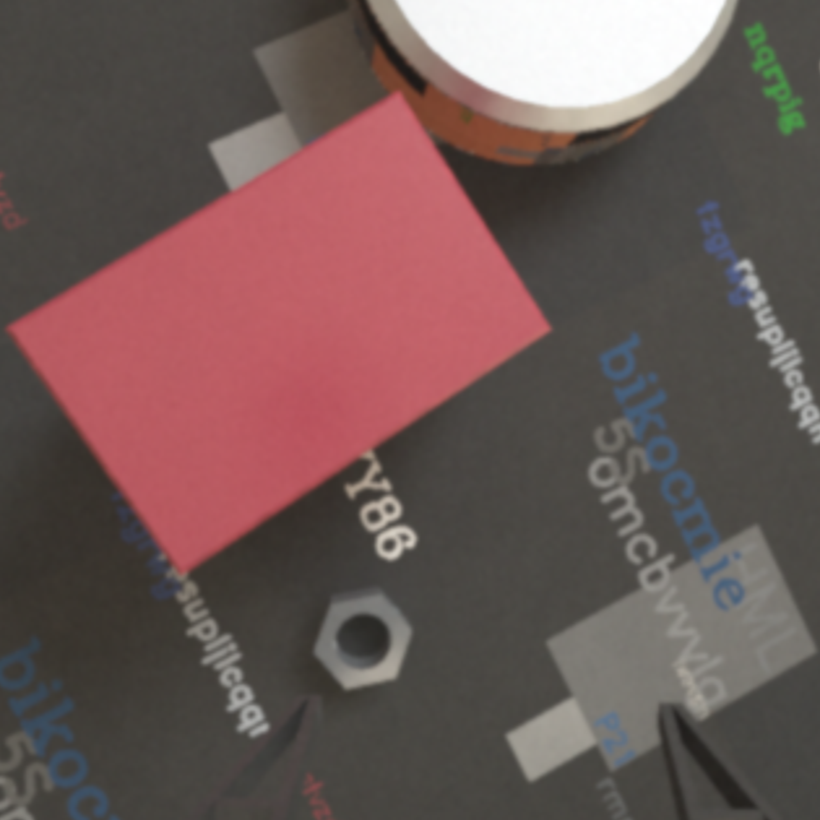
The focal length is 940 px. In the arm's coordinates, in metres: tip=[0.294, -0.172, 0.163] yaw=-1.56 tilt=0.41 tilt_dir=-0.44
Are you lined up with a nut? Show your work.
Nut: pixel (373, 662)
Where the gripper would land: (424, 597)
Offset right in the picture ≈ -0.012 m
Offset up in the picture ≈ -0.014 m
Picture right, in the arm's axes = (cos(yaw), sin(yaw)) = (cos(-1.56), sin(-1.56)) = (0.011, -1.000)
Picture up, in the arm's axes = (-sin(yaw), cos(yaw)) = (1.000, 0.011)
Move = offset right * picture right + offset up * picture up = -0.012 * (0.011, -1.000) + (-0.014) * (1.000, 0.011) = (-0.014, 0.012) m
Goal = tip + move = (0.294, -0.172) + (-0.014, 0.012) = (0.280, -0.160) m
Length of the move = sqrt((-0.014)^2 + 0.012^2) = 0.018 m
Lined up (within 0.02 m)? 0.018 < 0.02, so yes
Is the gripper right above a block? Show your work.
Block: pixel (282, 331)
Where the gripper would land: (424, 597)
Offset right in the picture ≈ -0.032 m
Offset up in the picture ≈ 0.055 m
Picture right, in the arm's axes = (cos(yaw), sin(yaw)) = (cos(-1.56), sin(-1.56)) = (0.011, -1.000)
Picture up, in the arm's axes = (-sin(yaw), cos(yaw)) = (1.000, 0.011)
Move = offset right * picture right + offset up * picture up = -0.032 * (0.011, -1.000) + 0.055 * (1.000, 0.011) = (0.055, 0.033) m
Goal = tip + move = (0.294, -0.172) + (0.055, 0.033) = (0.349, -0.139) m
Length of the move = sqrt(0.055^2 + 0.033^2) = 0.064 m
Lined up (within 0.02 m)? 0.064 >= 0.02, so no
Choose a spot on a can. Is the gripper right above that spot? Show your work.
Can: pixel (540, 22)
Where the gripper would land: (424, 597)
Offset right in the picture ≈ 0.016 m
Offset up in the picture ≈ 0.124 m
Picture right, in the arm's axes = (cos(yaw), sin(yaw)) = (cos(-1.56), sin(-1.56)) = (0.011, -1.000)
Picture up, in the arm's axes = (-sin(yaw), cos(yaw)) = (1.000, 0.011)
Move = offset right * picture right + offset up * picture up = 0.016 * (0.011, -1.000) + 0.124 * (1.000, 0.011) = (0.124, -0.015) m
Goal = tip + move = (0.294, -0.172) + (0.124, -0.015) = (0.418, -0.187) m
Length of the move = sqrt(0.124^2 + (-0.015)^2) = 0.125 m
Lined up (within 0.02 m)? 0.125 >= 0.02, so no
